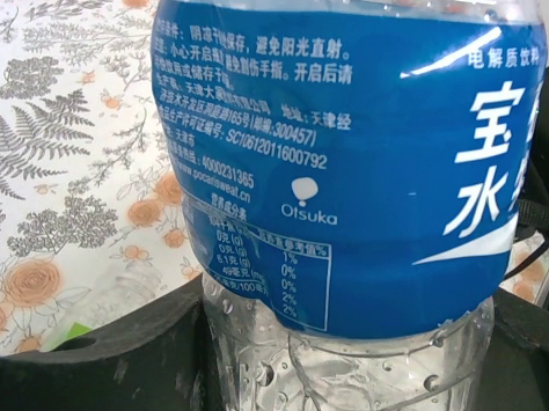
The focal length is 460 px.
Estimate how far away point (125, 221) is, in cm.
42.1
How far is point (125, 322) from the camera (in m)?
0.082
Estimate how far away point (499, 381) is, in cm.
8.4
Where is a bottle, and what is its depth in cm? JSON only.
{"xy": [346, 155], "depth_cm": 5.7}
